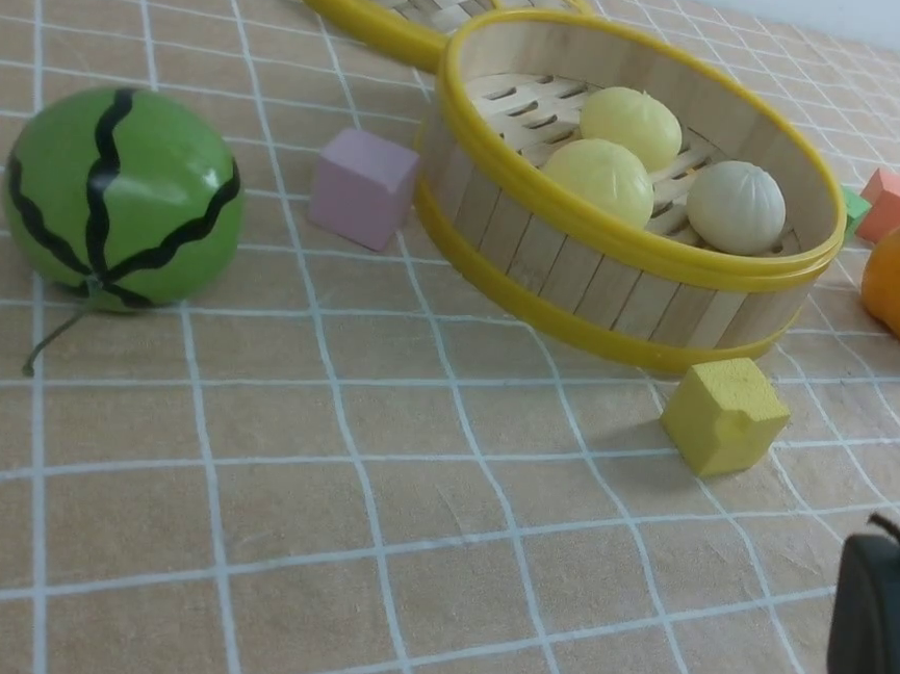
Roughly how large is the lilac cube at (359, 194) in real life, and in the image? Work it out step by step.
True size ≈ 4.7 cm
Edges: (342, 235), (382, 139)
Size in the image = √((382 - 342)² + (235 - 139)²) = 104 px
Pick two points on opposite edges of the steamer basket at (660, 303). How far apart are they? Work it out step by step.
True size ≈ 19.6 cm
Edges: (437, 95), (805, 297)
Size in the image = √((805 - 437)² + (297 - 95)²) = 420 px
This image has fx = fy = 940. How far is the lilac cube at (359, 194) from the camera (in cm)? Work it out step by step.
Distance = focal length · true size / size in the image = 940 · 4.7 / 104 = 42.5 cm
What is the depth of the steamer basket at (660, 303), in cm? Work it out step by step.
Distance = focal length · true size / size in the image = 940 · 19.6 / 420 = 43.9 cm
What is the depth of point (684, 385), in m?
0.401
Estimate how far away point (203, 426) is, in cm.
32.2
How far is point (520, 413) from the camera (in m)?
0.387
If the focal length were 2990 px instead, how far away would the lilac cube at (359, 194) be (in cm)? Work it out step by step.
Distance = focal length · true size / size in the image = 2990 · 4.7 / 104 = 135.1 cm
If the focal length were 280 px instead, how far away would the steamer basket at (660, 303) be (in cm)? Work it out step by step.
Distance = focal length · true size / size in the image = 280 · 19.6 / 420 = 13.1 cm
